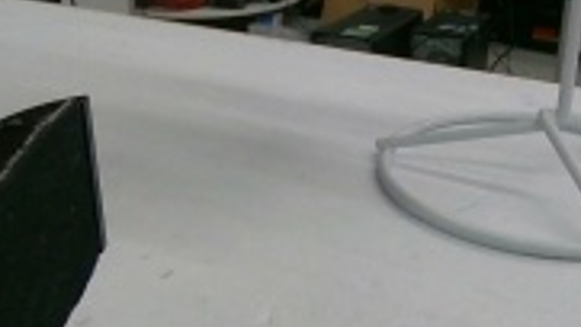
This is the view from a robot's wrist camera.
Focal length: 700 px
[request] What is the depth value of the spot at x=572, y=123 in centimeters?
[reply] That's 34.7 centimetres.
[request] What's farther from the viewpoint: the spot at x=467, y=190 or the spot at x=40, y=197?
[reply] That would be the spot at x=467, y=190.
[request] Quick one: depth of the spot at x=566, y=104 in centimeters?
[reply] The depth is 32.6 centimetres.
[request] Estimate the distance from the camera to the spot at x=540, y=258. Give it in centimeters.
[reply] About 24.7 centimetres.
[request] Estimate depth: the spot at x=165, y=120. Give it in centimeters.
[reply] Around 37.7 centimetres.
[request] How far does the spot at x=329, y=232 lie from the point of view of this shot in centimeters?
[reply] It's roughly 26.7 centimetres from the lens.
